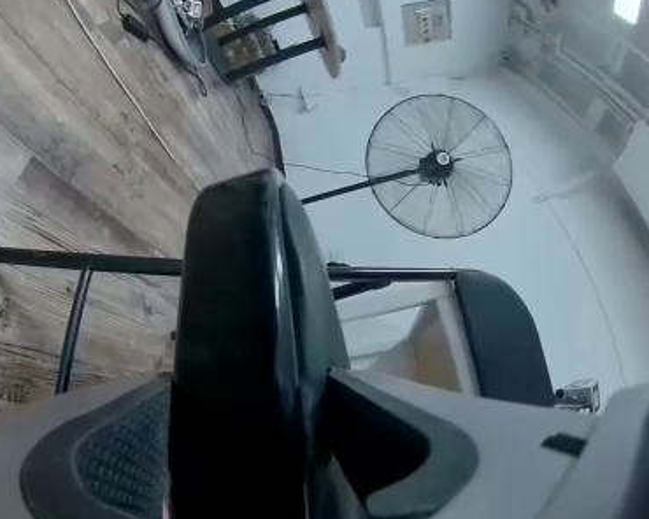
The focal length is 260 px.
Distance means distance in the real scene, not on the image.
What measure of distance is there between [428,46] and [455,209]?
90.56 inches

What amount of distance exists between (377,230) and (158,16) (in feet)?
6.364

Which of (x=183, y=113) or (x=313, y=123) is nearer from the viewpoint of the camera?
(x=183, y=113)

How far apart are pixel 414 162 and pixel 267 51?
1.825 meters

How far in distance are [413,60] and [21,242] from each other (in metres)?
3.592

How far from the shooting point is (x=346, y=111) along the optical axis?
2860 mm

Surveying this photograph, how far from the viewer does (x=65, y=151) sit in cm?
33.4

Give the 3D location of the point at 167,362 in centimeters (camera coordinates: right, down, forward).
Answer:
(-36.3, 25.4, 53.3)

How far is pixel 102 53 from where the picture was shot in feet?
1.427

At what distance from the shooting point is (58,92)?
0.308 meters

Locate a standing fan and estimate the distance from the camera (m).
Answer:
(439,169), 1.419 m

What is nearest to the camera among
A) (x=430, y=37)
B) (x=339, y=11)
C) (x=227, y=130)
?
(x=227, y=130)

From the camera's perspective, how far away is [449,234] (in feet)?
5.005

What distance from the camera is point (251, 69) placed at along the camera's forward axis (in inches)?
61.78

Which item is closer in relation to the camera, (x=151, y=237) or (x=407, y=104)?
(x=151, y=237)

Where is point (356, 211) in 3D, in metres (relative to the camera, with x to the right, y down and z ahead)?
(0.279, -0.404, 2.247)

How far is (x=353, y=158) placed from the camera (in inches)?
99.57

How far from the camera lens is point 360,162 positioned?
2492mm
